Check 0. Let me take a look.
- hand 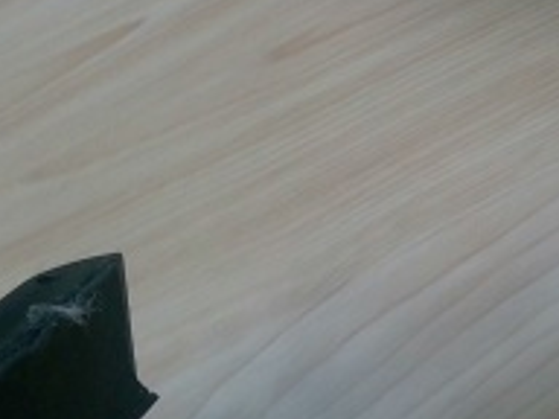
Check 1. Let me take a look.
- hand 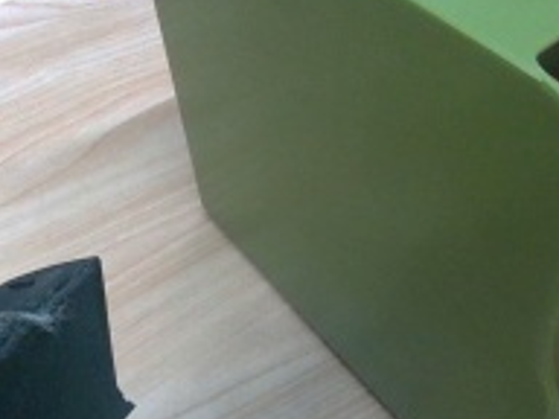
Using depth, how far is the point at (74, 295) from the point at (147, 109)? approximately 215 millimeters
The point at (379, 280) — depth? approximately 147 millimeters
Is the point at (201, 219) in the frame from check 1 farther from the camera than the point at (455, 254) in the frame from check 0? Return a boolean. true
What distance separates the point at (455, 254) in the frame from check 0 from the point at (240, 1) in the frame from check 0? approximately 137 millimeters
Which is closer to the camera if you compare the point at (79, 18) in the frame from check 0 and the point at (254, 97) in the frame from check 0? the point at (254, 97) in the frame from check 0
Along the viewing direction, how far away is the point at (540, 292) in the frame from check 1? approximately 99 millimeters
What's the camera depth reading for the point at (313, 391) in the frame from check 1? approximately 191 millimeters
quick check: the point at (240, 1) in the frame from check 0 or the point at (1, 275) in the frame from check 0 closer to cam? the point at (1, 275) in the frame from check 0
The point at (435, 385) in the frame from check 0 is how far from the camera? approximately 144 millimeters
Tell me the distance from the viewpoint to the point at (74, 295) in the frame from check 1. approximately 80 millimeters
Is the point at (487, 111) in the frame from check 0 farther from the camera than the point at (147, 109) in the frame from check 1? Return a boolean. false
